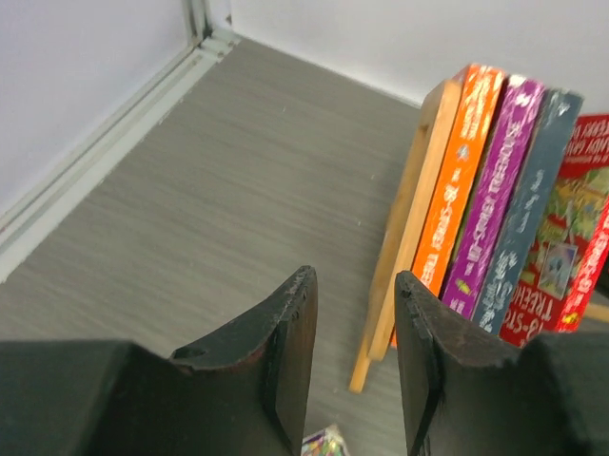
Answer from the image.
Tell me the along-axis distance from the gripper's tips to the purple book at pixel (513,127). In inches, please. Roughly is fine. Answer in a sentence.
Looking down the gripper's axis, the fingertips are behind the purple book at pixel (513,127) by 5 in.
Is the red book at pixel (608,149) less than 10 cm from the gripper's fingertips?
no
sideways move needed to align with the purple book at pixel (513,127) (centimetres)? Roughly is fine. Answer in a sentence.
Lining my fingers up with the purple book at pixel (513,127) takes a sideways move of 10 cm to the right.
